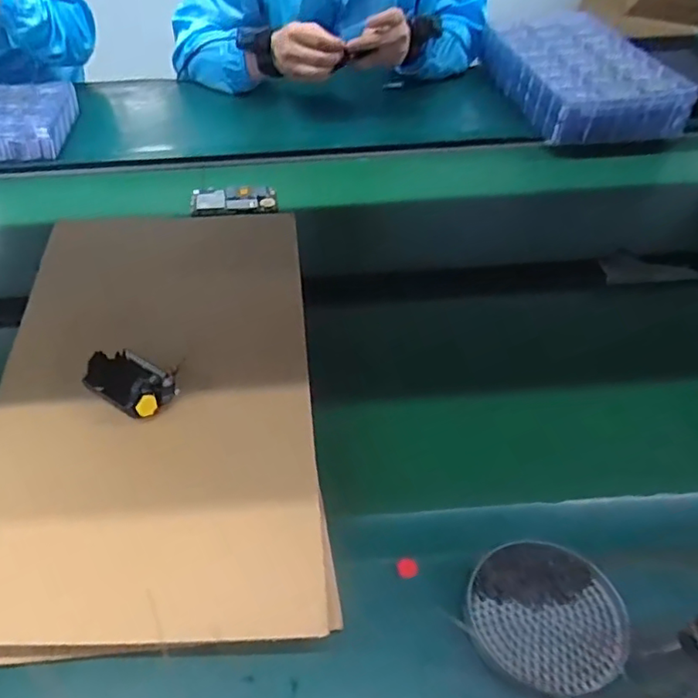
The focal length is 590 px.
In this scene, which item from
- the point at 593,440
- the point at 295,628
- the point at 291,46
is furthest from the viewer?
the point at 291,46

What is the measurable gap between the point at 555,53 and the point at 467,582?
3.235 ft

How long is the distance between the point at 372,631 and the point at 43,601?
0.819ft

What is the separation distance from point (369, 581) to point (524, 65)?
37.13 inches

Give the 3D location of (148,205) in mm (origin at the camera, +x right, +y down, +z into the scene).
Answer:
(-400, -278, 1148)

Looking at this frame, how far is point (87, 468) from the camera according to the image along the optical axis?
457mm

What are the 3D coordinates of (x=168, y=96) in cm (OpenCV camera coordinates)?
(-36.2, -49.3, 118.3)

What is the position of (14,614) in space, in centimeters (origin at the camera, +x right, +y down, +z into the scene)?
(-24.4, 19.3, 38.2)

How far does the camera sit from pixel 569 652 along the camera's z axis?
1.432ft

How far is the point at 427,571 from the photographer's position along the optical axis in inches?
18.65

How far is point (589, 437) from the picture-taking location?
649 millimetres

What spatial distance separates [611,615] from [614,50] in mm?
1044

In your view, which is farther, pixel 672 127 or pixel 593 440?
pixel 672 127

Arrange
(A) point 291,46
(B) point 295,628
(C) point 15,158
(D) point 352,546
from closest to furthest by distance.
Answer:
(B) point 295,628 < (D) point 352,546 < (C) point 15,158 < (A) point 291,46

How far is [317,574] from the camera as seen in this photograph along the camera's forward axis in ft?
1.370

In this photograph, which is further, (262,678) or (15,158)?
(15,158)

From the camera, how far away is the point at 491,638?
438 millimetres

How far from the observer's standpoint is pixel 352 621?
0.444 m

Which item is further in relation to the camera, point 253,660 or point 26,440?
point 26,440

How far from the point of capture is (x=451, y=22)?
4.037 feet

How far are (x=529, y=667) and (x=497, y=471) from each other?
38.0 centimetres

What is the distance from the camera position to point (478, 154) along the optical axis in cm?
108.2

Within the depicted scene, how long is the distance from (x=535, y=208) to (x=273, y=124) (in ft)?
1.948
